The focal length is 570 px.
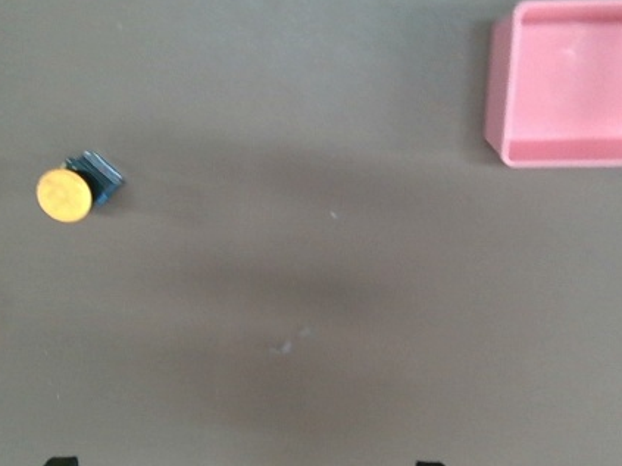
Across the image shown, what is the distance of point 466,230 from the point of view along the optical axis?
1.648ft

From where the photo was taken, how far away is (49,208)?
41.2 cm

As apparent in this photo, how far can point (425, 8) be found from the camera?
45.2cm

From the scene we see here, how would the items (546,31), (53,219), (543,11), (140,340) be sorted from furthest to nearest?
(140,340)
(53,219)
(546,31)
(543,11)

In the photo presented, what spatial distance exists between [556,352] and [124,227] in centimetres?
41.5

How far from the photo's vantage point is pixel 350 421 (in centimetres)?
55.5

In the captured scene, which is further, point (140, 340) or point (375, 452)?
point (375, 452)

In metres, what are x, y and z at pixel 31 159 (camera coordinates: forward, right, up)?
(0.478, -0.238, 0.062)

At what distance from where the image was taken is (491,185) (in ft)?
1.61

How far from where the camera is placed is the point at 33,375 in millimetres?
537

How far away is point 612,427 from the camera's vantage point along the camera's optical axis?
0.56 m

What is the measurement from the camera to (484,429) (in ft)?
1.84

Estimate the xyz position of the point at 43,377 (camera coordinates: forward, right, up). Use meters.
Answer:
(0.537, -0.262, -0.141)

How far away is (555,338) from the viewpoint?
533 mm

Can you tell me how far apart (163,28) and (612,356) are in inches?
19.48

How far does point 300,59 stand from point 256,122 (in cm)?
6.1

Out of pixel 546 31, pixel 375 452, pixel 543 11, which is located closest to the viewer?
pixel 543 11

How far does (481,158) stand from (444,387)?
22.0cm

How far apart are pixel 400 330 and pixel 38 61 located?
1.266 ft

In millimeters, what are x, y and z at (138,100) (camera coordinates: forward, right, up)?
(467, -141, 108)

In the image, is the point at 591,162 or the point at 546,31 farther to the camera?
the point at 546,31

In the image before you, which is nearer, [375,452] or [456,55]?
[456,55]

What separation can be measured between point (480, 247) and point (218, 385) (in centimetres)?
27.7
